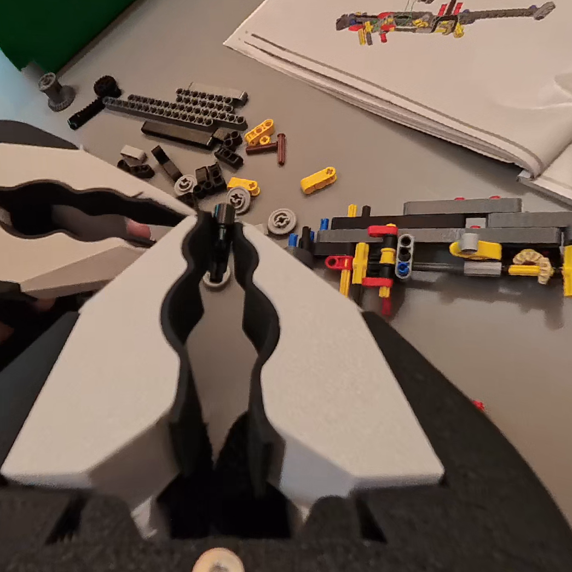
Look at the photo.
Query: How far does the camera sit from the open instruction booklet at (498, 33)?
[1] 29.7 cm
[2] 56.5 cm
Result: 1
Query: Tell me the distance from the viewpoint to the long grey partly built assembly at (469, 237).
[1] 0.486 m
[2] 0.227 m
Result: 2
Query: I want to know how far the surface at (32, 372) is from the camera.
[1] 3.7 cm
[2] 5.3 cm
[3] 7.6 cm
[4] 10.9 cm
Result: 3
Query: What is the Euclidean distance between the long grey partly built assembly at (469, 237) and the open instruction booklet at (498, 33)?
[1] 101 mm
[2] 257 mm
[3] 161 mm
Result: 3
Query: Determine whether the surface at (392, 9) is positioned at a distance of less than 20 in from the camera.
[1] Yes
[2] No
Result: 1
